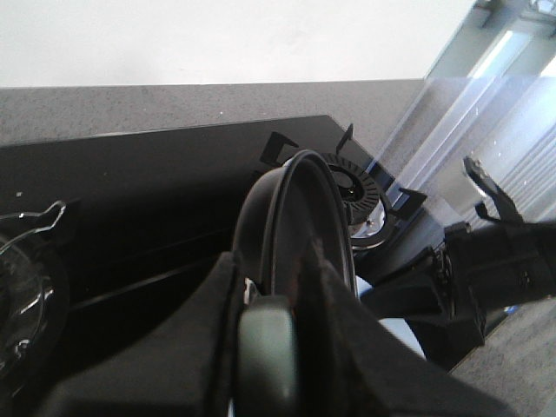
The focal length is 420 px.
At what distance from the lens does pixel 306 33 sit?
28.60 inches

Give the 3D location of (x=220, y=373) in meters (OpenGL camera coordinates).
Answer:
(-0.010, -0.032, -0.074)

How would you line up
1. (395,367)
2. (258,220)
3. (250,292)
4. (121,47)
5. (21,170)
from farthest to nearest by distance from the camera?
1. (121,47)
2. (21,170)
3. (258,220)
4. (250,292)
5. (395,367)

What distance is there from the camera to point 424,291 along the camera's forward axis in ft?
1.132

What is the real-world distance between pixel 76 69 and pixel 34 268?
29.1 cm

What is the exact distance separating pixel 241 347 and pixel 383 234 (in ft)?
1.565

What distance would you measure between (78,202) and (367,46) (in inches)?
25.47

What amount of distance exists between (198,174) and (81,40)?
0.210m

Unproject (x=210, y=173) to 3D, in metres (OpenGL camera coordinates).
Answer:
(-0.085, 0.020, -0.534)

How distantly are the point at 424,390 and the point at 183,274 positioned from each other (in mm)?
367

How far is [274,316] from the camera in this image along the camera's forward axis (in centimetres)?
9.2

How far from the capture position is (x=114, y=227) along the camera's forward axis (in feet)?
1.371

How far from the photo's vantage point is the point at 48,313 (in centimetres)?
32.8

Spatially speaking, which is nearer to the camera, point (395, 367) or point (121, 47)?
point (395, 367)

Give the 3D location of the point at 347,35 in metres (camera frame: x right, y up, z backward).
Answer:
(0.127, 0.286, -0.795)

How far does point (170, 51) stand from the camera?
0.599m

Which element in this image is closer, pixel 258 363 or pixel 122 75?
pixel 258 363

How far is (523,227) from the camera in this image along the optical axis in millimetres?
312

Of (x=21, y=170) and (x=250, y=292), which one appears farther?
(x=21, y=170)

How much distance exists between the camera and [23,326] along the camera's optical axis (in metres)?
0.314

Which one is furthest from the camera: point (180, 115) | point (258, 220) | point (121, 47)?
point (180, 115)

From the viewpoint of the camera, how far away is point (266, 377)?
0.282 feet

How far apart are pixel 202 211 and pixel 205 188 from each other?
0.130ft
